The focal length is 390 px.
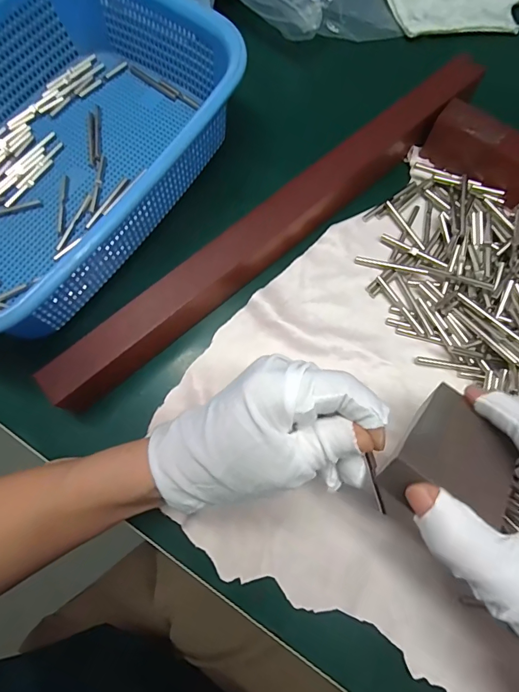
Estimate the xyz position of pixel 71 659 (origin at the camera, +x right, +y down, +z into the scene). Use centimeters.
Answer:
(-12.3, 20.5, 25.7)

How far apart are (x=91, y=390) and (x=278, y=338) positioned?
0.132 m

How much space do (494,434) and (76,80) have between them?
427 mm

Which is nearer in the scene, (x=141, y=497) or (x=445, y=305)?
(x=141, y=497)

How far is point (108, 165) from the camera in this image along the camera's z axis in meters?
0.330

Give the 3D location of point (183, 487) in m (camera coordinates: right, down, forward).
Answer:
(-0.038, 0.071, 0.197)

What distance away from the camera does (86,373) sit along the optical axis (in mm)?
247

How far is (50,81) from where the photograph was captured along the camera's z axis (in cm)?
34.9

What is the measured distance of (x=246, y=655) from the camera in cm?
30.5

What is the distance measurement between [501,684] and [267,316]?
0.263 metres

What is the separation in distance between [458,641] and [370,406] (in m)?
0.175

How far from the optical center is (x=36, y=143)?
0.332 meters

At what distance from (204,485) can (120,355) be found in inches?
4.18

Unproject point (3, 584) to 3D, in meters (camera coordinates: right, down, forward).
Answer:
(-0.158, 0.147, 0.242)

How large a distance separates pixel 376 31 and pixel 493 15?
0.345ft

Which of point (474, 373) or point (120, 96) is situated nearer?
point (474, 373)

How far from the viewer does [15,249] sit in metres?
0.311

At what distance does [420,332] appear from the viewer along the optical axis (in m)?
0.285

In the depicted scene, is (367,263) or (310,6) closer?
(367,263)

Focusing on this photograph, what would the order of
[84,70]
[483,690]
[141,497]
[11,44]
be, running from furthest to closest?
[84,70]
[11,44]
[483,690]
[141,497]

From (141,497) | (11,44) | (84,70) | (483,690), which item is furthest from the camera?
(84,70)

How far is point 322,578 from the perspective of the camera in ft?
0.805

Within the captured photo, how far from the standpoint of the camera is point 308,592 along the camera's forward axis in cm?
24.4
